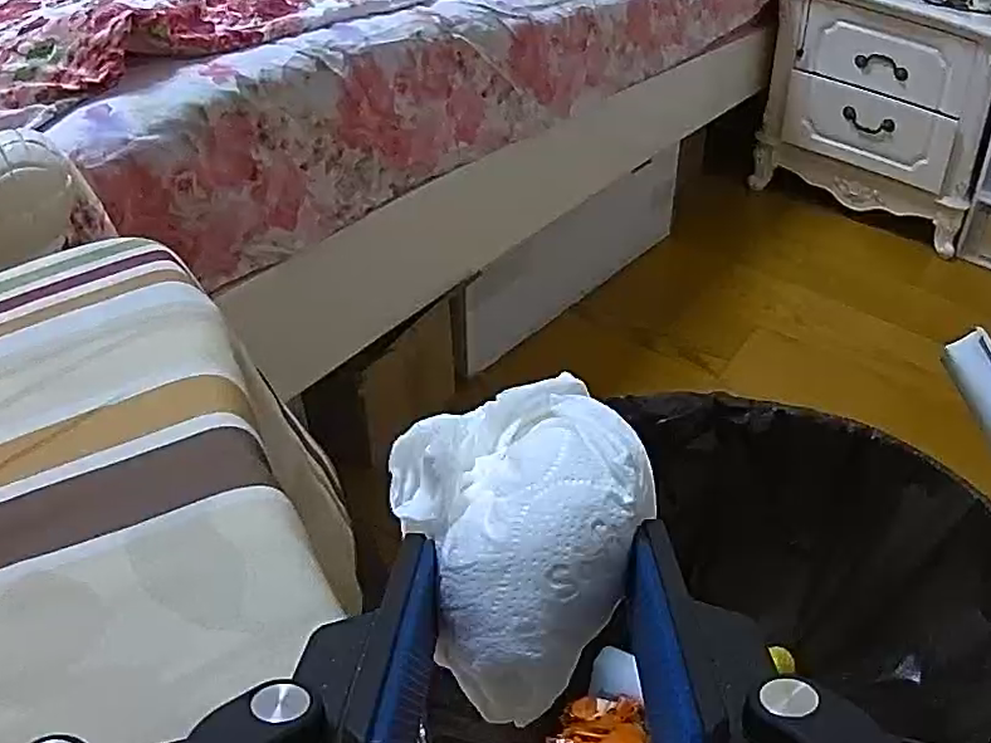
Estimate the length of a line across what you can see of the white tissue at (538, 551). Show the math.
Actual size ~ 4.6 cm
Edge pixels: (495, 398), (573, 671)
Size in the image = sqrt((573 - 495)**2 + (671 - 398)**2) = 284 px
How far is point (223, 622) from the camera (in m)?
0.180
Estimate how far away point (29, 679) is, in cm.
15.6
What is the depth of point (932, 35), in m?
1.362
